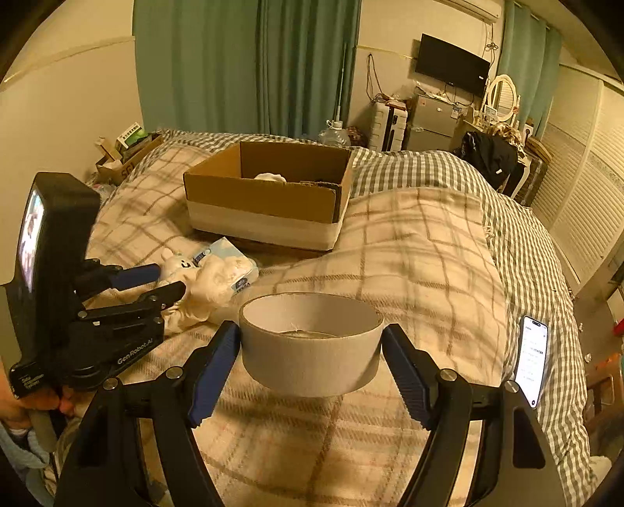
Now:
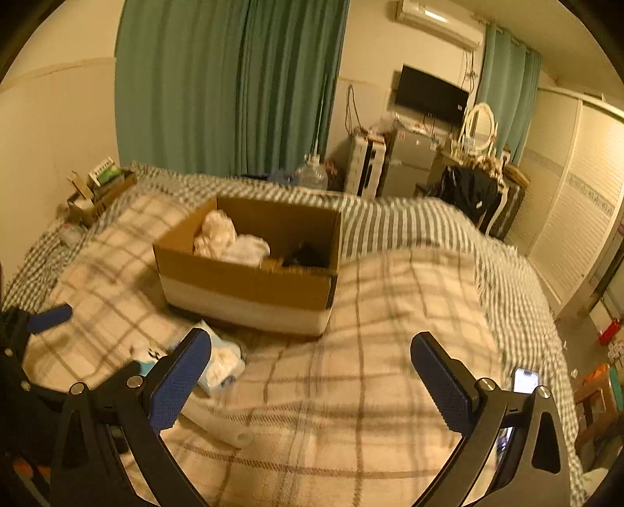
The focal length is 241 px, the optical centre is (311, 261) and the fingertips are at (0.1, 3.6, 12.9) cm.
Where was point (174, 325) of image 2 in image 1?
[198, 244]
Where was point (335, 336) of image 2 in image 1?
[342, 250]
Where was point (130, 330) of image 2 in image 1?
[158, 247]
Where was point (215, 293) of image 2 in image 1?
[235, 211]
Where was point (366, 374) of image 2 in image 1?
[366, 275]
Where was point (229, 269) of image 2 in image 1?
[247, 186]
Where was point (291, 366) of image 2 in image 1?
[299, 271]
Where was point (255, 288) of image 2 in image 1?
[269, 203]
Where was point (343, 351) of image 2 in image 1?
[347, 257]
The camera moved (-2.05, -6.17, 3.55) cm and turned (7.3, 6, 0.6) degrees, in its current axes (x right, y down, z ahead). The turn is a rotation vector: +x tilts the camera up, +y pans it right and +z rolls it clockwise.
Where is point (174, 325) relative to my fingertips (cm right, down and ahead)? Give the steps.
Match in image 1: (198, 244)
Lens distortion: too large to triangulate
Estimated depth ≈ 25.4 cm
Right of the camera ≈ -16.9 cm
Down from the camera ≈ 7.8 cm
From the fingertips = (right, down, depth) - fingertips = (-16.9, 7.8, 25.4) - (0.1, 3.6, 12.9) = (-17.0, 4.2, 12.5) cm
Between the fingers? no
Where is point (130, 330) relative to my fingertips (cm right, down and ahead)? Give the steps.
Match in image 1: (158, 247)
Lens distortion: too large to triangulate
Estimated depth ≈ 20.7 cm
Right of the camera ≈ -20.5 cm
Down from the camera ≈ 7.8 cm
From the fingertips = (right, down, depth) - fingertips = (-20.5, 7.8, 20.7) - (0.1, 3.6, 12.9) = (-20.6, 4.2, 7.8) cm
Between the fingers? no
